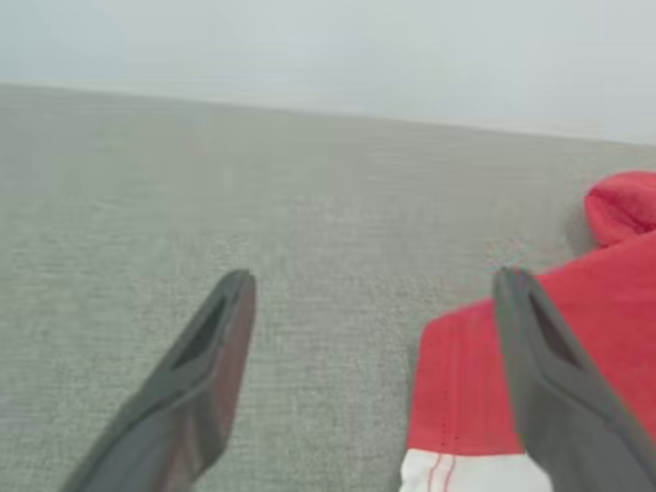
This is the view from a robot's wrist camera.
camera range to pixel (475, 455) ... 8.0 inches
pixel (270, 247) vs pixel (565, 426) farther ... pixel (270, 247)
pixel (575, 359) depth ... 3.3 inches
camera range to pixel (446, 280) ... 11.5 inches
far object pixel (252, 427) vs pixel (259, 38) ... pixel (259, 38)
